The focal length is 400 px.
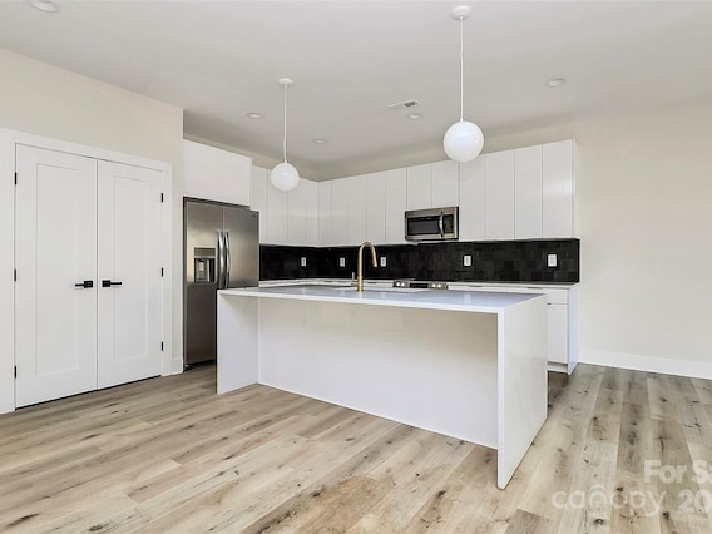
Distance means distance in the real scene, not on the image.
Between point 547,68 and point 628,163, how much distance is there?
1667mm

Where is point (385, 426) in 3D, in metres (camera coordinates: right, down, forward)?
(0.19, 1.02, 2.57)

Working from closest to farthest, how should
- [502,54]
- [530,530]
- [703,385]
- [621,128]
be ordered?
1. [530,530]
2. [502,54]
3. [703,385]
4. [621,128]

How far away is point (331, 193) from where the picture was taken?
19.5 ft

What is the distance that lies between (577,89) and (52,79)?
13.8 feet

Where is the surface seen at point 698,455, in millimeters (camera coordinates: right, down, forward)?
(1848, 1016, 2092)

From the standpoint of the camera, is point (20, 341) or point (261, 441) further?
point (20, 341)

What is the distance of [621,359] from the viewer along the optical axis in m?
3.99

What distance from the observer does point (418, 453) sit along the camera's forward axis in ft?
7.24

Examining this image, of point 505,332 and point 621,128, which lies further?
point 621,128

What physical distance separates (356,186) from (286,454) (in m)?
4.10

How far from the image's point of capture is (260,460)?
2156 mm

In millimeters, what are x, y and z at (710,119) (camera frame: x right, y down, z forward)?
(3254, -1352, 3562)

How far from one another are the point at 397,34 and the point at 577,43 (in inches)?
47.8

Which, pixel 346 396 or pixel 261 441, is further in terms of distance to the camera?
pixel 346 396

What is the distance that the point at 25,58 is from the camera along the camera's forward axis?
302cm

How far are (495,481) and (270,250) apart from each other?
4.46 metres

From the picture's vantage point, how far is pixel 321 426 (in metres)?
2.59

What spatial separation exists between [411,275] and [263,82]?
3166 millimetres

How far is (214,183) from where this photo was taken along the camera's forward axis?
4352 millimetres

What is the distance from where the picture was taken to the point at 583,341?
4217 millimetres

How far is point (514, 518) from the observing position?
162cm

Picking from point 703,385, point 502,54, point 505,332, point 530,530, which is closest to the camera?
point 530,530
